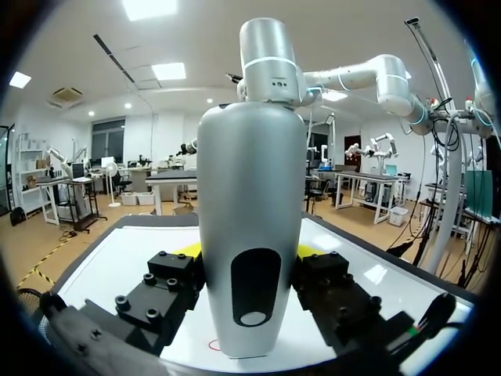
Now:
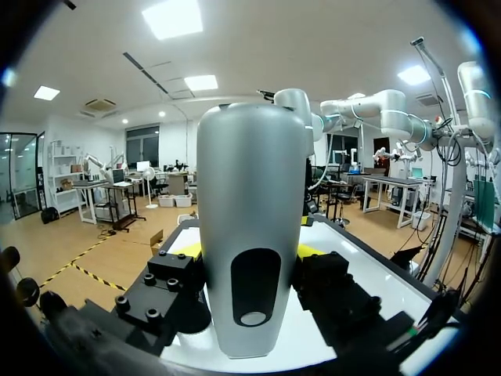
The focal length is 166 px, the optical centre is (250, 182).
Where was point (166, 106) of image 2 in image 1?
[132, 97]
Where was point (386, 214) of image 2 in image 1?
[360, 210]
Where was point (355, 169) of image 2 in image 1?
[325, 165]
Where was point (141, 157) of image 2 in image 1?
[106, 152]
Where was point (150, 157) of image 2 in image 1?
[115, 153]
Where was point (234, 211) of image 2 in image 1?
moved
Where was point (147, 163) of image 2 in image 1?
[111, 159]
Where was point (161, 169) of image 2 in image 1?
[125, 165]
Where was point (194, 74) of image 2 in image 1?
[162, 61]
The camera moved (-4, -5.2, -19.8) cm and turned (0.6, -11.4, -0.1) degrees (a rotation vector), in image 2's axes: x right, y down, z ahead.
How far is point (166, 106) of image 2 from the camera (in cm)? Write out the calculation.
Match in image 1: (132, 97)
Lens distortion: too large to triangulate
Depth ≈ 361.6 cm
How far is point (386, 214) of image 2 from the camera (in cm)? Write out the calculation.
Match in image 1: (360, 210)
Lens distortion: too large to triangulate
Depth ≈ 257.8 cm
